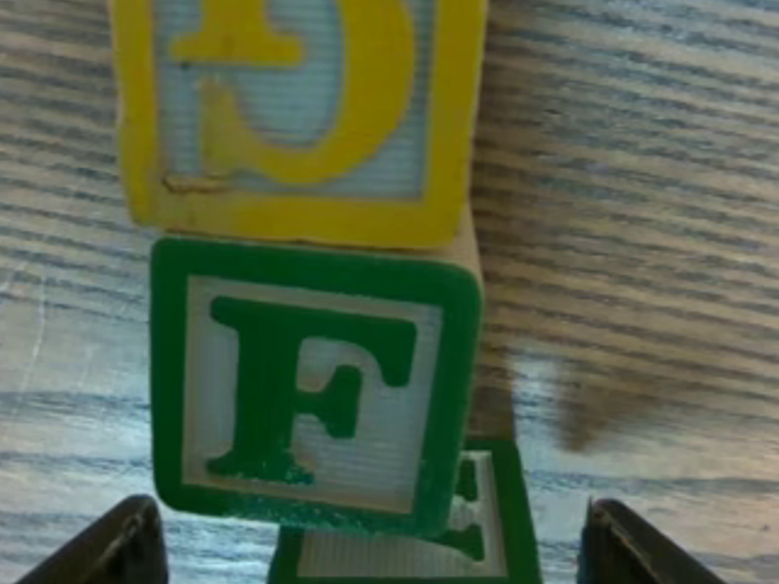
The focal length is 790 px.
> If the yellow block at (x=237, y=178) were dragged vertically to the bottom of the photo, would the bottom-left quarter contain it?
Yes.
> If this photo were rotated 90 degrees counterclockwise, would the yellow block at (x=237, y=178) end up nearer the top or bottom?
Bottom.
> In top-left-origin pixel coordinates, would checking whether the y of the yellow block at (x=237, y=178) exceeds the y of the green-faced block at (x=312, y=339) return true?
No.
